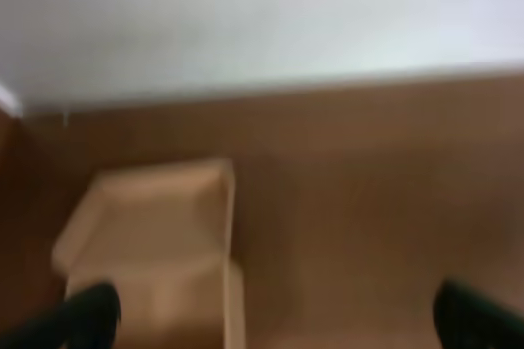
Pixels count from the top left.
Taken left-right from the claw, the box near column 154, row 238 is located 17.1 centimeters to the left.
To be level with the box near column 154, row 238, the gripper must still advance 28.7 centimeters.
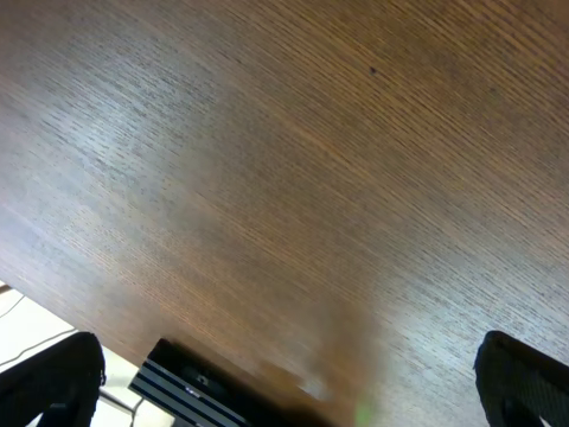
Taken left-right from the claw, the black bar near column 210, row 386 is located 6.9 centimeters to the left.
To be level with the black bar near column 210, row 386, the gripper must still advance 15.0 centimeters.
